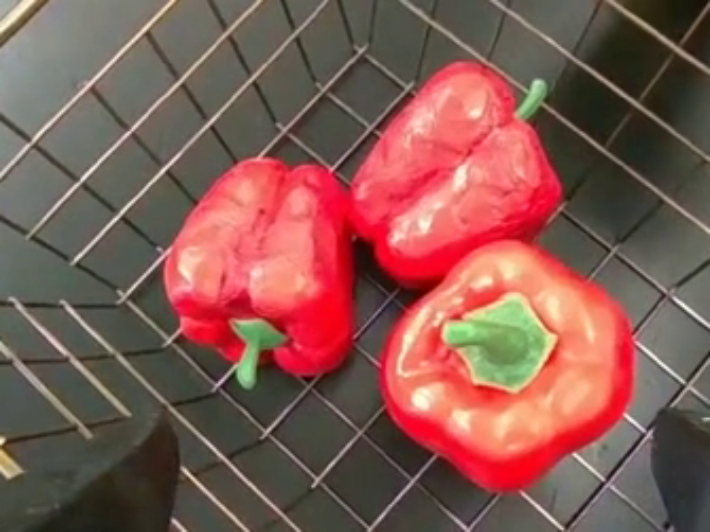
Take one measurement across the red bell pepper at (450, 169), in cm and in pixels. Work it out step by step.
Actual span ≈ 7.0 cm
Edges: (352, 213), (534, 132)
Apparent span = √((534 − 352)² + (213 − 132)²) = 199 px
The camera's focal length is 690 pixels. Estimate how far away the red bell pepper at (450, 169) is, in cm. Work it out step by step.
Depth = focal length × actual span ÷ apparent span = 690 × 7.0 ÷ 199 = 24.3 cm
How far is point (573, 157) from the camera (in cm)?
29.7
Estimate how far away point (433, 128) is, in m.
0.236
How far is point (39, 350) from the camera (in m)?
0.297
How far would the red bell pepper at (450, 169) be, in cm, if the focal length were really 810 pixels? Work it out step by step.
Depth = focal length × actual span ÷ apparent span = 810 × 7.0 ÷ 199 = 28.5 cm
